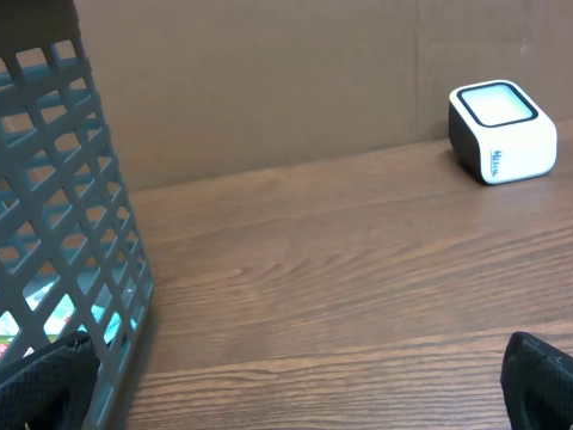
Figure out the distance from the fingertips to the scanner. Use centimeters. 44.1 cm.
